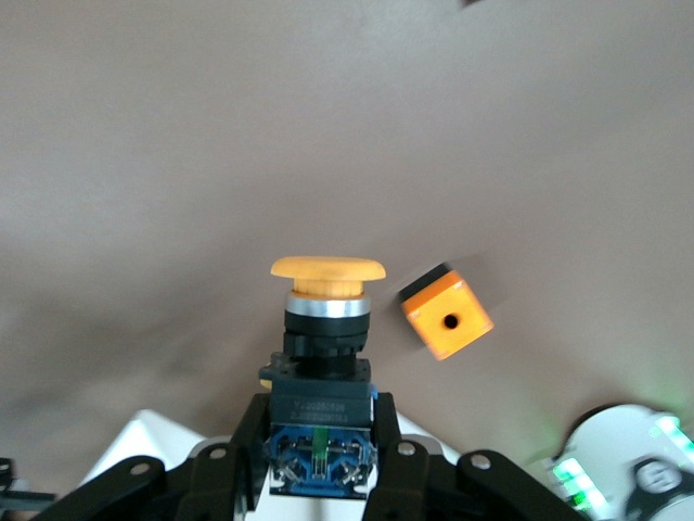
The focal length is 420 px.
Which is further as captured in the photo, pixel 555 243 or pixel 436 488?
pixel 555 243

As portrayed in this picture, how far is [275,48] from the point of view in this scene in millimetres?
433

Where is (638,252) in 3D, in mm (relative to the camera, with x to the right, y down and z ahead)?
(383, -13, 551)

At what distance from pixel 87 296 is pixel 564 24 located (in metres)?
0.628

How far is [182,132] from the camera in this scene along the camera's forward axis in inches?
17.81

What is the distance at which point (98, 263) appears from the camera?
492mm

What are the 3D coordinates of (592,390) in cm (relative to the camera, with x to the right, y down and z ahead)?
(36.5, 19.2, 62.5)

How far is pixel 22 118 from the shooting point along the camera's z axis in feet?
1.422

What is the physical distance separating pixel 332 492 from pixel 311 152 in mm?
390

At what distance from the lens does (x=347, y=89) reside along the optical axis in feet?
1.484

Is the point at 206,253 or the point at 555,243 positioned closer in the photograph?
the point at 206,253

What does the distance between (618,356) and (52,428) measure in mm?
802

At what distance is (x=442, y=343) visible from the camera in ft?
1.637

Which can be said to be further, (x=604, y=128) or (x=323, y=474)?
(x=604, y=128)

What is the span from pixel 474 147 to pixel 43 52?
1.514ft

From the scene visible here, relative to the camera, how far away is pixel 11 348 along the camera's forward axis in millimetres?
518

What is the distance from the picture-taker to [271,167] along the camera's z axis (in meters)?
0.473
